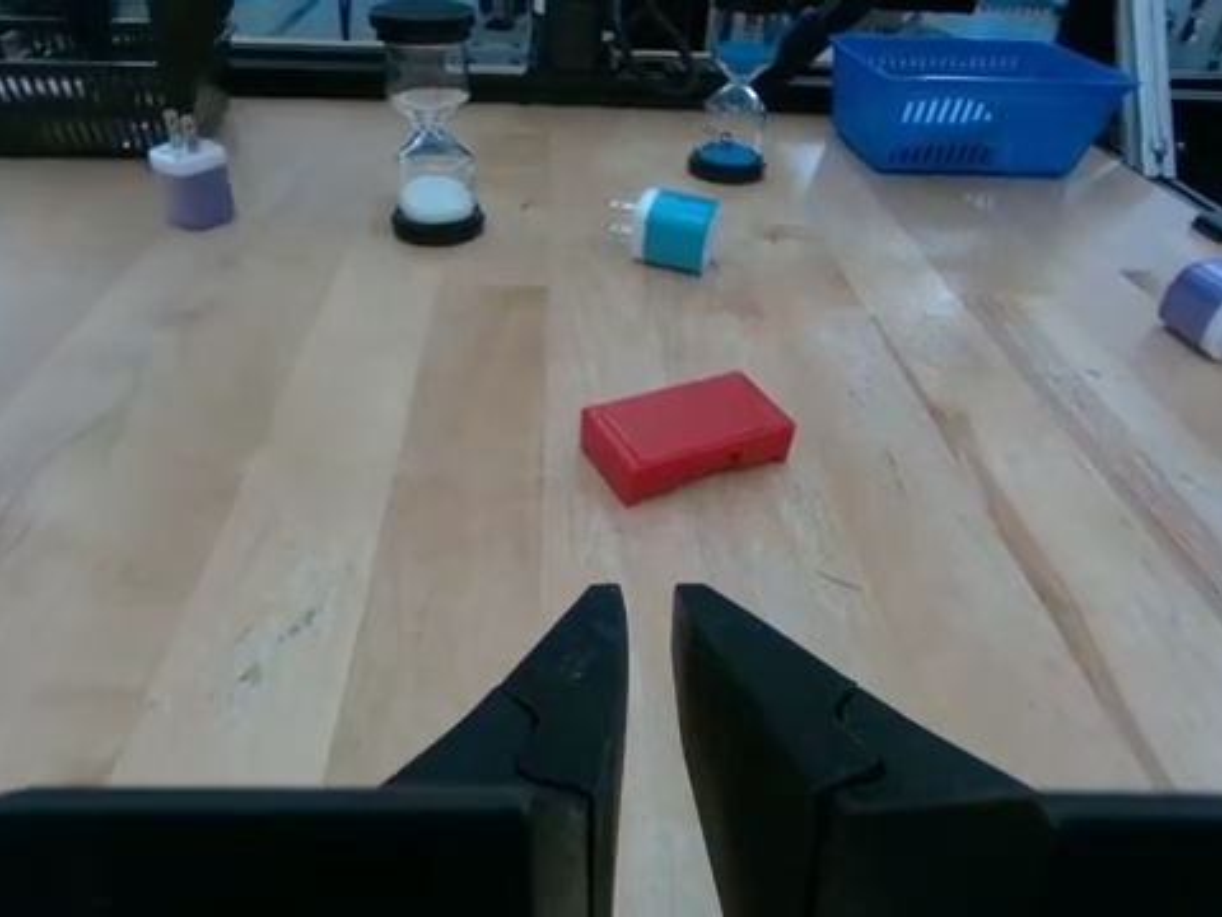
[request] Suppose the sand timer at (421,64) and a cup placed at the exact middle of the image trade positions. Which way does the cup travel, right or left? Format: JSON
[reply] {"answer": "left"}
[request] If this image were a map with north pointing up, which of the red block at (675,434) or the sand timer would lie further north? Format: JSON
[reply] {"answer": "the sand timer"}
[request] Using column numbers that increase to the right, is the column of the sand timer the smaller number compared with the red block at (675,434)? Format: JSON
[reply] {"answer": "yes"}
